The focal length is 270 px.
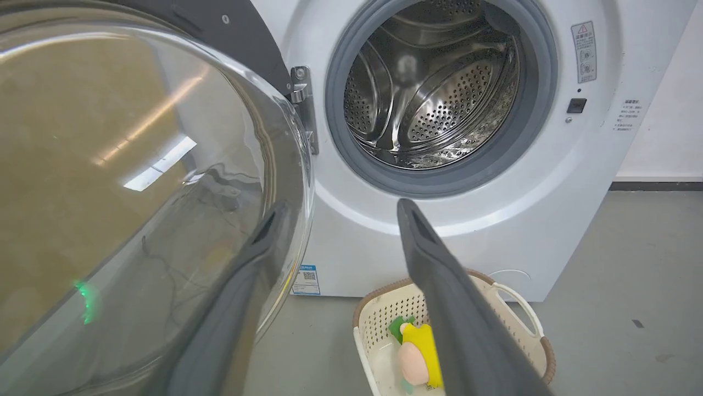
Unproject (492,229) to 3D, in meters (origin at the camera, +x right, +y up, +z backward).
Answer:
(0.268, -0.072, -0.498)

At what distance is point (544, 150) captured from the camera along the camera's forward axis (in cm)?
42.7

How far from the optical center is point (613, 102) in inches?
14.11

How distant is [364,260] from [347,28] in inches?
16.81

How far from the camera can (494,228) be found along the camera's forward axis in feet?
1.63

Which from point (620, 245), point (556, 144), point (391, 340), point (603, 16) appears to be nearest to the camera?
point (603, 16)

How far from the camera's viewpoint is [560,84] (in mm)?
372

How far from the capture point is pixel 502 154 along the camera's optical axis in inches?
17.18

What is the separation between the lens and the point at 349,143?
0.45 meters

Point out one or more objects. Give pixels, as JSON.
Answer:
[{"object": "door", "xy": [132, 182]}]

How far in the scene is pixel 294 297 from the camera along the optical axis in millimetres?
699

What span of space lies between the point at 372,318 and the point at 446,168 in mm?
324

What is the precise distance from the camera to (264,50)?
0.30 meters

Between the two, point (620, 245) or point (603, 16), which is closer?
point (603, 16)

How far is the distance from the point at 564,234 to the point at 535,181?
0.438 ft

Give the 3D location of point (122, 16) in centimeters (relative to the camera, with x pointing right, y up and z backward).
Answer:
(-14.6, 11.3, -16.4)

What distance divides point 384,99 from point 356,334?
1.272ft

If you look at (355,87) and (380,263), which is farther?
(380,263)
